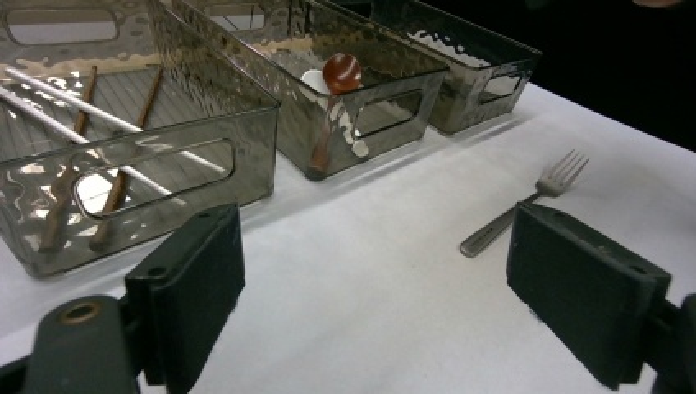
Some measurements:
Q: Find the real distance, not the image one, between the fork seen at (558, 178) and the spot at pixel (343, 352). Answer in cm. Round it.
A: 29
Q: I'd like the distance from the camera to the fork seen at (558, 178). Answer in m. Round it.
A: 0.36
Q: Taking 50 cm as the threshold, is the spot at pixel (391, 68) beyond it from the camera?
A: no
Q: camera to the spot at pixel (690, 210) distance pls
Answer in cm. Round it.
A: 36
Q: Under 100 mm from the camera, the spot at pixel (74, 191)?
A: no
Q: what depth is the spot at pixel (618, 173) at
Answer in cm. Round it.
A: 39
